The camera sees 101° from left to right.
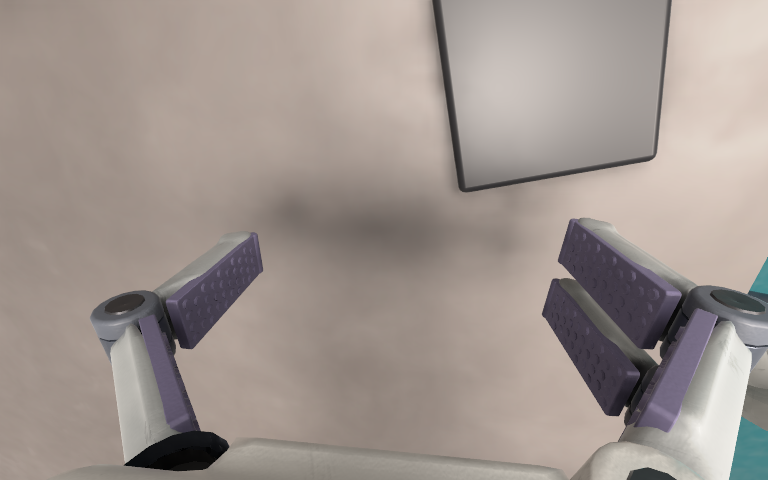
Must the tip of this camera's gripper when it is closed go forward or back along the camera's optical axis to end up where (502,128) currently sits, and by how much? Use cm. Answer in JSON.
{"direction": "forward", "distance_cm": 1.9}

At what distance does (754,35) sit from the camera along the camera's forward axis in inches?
5.00

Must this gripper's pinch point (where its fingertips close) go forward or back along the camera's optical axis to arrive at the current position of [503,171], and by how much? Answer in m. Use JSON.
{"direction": "forward", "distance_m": 0.027}

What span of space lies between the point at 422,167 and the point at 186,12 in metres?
0.142

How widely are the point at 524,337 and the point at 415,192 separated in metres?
0.119

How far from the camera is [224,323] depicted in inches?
9.57

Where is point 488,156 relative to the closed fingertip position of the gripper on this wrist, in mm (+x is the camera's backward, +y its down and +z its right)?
(-25, -49, 43)

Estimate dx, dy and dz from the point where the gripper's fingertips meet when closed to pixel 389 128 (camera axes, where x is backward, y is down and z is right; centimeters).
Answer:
(-3.5, -6.7, -0.5)

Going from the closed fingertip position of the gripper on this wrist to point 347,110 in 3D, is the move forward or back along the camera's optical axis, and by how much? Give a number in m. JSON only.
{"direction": "forward", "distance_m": 0.034}

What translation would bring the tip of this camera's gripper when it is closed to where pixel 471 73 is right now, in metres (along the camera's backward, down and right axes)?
(-0.012, -0.083, 0.031)

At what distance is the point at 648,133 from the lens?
0.459 ft

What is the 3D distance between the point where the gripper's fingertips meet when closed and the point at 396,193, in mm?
59

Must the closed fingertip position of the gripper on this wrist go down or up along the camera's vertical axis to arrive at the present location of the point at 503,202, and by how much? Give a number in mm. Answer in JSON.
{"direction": "up", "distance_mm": 29}

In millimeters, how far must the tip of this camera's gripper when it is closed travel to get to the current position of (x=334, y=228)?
76

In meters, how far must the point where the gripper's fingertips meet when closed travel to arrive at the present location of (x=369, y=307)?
0.094

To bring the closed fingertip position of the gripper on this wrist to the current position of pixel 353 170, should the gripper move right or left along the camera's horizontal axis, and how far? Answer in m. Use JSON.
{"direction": "left", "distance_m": 0.025}

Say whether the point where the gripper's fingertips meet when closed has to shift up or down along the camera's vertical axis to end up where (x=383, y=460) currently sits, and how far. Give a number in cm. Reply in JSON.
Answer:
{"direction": "down", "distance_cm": 2.0}

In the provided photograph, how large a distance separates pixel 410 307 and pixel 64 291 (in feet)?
0.931

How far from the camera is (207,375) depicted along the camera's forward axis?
0.273 meters

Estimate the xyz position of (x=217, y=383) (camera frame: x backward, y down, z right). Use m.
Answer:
(-0.275, 0.125, -0.145)
